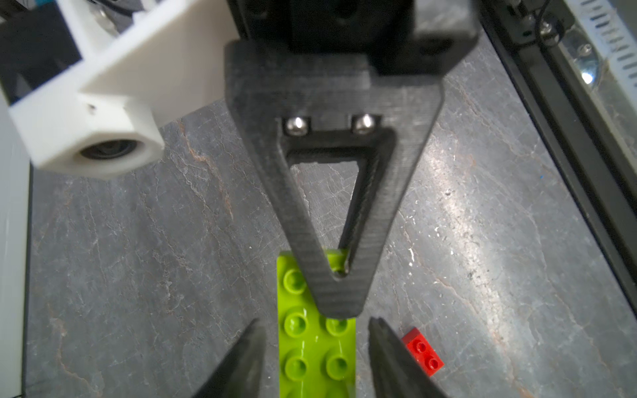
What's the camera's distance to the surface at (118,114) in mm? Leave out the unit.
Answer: 78
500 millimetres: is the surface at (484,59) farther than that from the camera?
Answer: No
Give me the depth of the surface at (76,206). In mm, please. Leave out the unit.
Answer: 338
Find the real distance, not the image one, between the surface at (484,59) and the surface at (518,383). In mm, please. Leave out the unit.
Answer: 335
